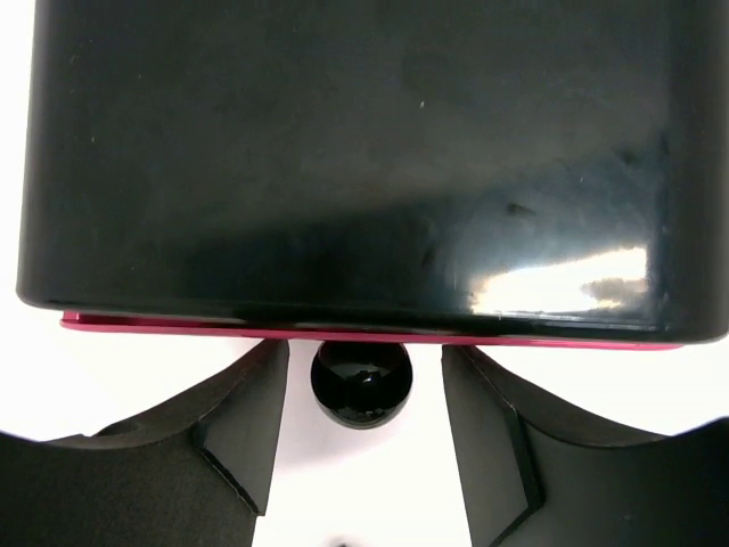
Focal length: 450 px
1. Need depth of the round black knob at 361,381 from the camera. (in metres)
0.131 metres
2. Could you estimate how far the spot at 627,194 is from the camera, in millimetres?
102 millimetres
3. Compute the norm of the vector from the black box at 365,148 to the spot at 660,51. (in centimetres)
7.2 centimetres
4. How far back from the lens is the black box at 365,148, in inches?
4.1 inches
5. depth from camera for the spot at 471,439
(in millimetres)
110 millimetres
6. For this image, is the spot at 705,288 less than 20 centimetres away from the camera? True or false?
true
